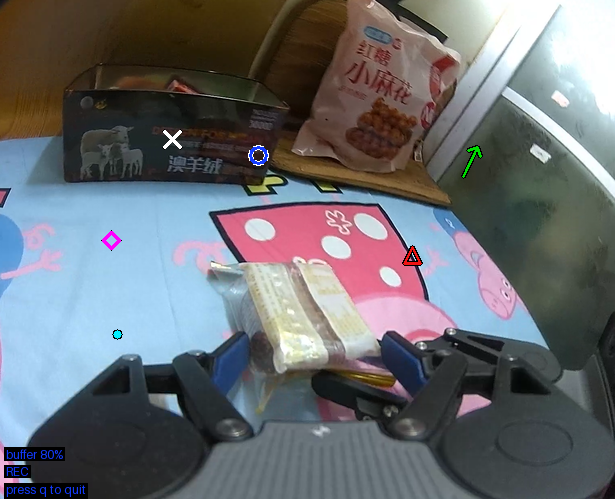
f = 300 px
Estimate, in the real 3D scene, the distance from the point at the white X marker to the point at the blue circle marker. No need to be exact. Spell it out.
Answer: Eight centimetres
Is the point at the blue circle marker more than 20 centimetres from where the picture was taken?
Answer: Yes
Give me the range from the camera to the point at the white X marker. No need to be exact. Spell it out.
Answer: Twenty-two centimetres
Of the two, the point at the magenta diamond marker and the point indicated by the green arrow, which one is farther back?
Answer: The point indicated by the green arrow
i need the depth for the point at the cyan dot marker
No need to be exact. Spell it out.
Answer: Fourteen centimetres
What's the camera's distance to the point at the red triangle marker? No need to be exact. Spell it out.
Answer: Thirty-one centimetres
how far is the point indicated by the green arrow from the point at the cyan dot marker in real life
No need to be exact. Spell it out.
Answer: Sixty-two centimetres
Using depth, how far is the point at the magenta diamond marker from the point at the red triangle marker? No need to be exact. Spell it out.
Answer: Twenty-eight centimetres
